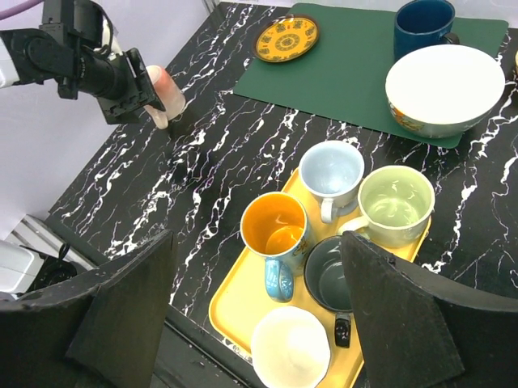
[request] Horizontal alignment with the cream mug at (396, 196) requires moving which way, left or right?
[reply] right
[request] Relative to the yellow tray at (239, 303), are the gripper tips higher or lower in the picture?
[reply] higher
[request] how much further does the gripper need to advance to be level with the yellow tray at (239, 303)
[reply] about 10.1 cm
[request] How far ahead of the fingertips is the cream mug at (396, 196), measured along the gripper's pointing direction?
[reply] about 20.6 cm
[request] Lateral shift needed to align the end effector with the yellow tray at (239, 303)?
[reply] 3.1 cm to the left
